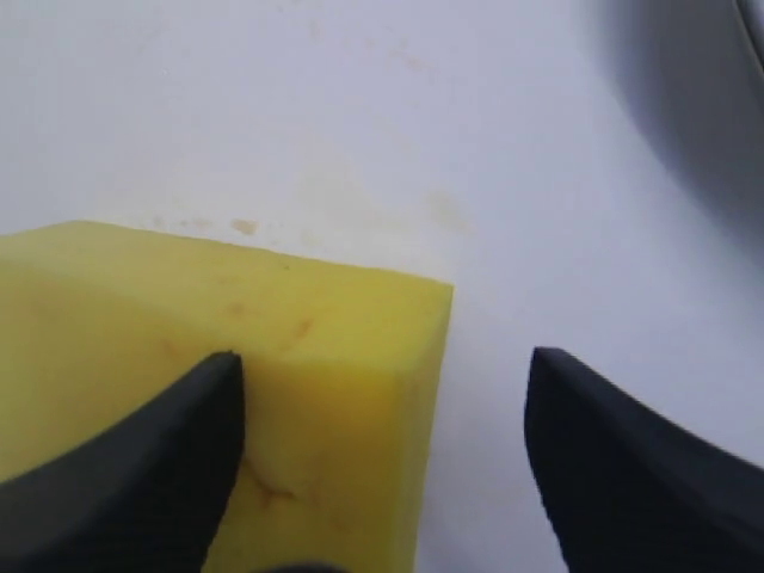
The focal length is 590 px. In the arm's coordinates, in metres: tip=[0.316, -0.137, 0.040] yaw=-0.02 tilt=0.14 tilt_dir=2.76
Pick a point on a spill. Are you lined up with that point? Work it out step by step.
Spill: pixel (245, 226)
Going straight down, the gripper lands at: (388, 416)
Error right in the picture: about -0.051 m
Error up in the picture: about 0.021 m
Picture right, in the arm's axes = (cos(yaw), sin(yaw)) = (cos(-0.02), sin(-0.02)) = (1.000, -0.020)
Picture up, in the arm's axes = (-sin(yaw), cos(yaw)) = (0.020, 1.000)
Move = error right * picture right + error up * picture up = -0.051 * (1.000, -0.020) + 0.021 * (0.020, 1.000) = (-0.051, 0.022) m
New position = tip + move = (0.316, -0.137) + (-0.051, 0.022) = (0.265, -0.115) m
Distance to move = sqrt((-0.051)^2 + 0.022^2) = 0.056 m
Lined up (within 0.02 m)? 0.056 >= 0.02, so no
